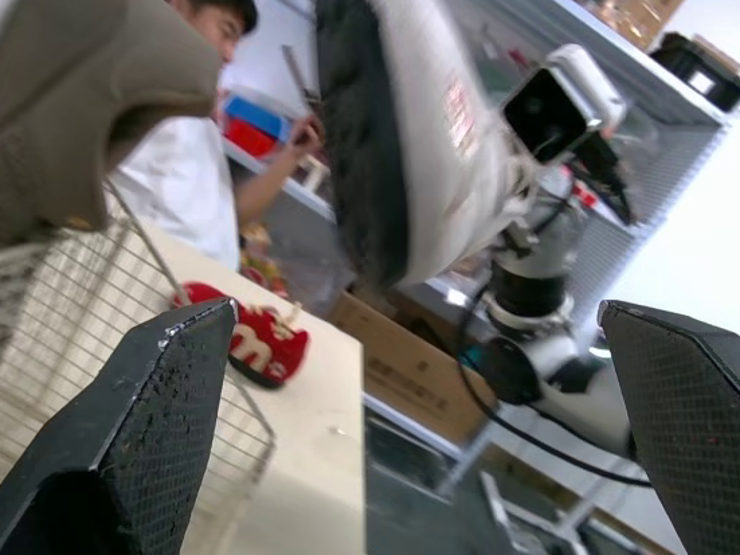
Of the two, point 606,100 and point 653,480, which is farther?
point 606,100

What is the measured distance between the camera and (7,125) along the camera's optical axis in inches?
7.70

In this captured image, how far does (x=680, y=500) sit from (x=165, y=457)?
0.074 m

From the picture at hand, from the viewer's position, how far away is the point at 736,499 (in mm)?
65

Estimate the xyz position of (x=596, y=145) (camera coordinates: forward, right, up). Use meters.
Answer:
(0.295, 0.127, 0.074)

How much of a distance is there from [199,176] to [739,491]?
110.6 cm

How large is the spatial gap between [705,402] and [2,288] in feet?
0.906

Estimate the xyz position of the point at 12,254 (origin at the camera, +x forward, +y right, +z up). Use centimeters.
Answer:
(22.9, -15.6, 1.0)

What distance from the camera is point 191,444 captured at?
0.257 ft

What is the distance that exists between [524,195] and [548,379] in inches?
7.19

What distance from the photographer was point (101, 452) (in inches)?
2.21

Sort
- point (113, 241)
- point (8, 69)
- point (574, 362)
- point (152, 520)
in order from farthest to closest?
point (574, 362) > point (113, 241) > point (8, 69) > point (152, 520)

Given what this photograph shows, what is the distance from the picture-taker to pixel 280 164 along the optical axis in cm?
122.9

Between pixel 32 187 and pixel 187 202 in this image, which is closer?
pixel 32 187

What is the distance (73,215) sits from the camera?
0.724ft

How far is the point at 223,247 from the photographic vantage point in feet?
3.705

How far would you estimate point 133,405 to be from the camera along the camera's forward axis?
0.062 m

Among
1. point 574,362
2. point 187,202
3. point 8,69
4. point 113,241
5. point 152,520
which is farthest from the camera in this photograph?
point 187,202

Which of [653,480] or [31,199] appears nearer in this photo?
[653,480]

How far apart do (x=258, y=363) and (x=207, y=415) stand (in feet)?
1.603

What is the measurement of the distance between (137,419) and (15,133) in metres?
0.185

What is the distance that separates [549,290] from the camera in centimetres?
39.0

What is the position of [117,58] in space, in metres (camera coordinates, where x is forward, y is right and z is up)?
(0.202, -0.097, 0.084)
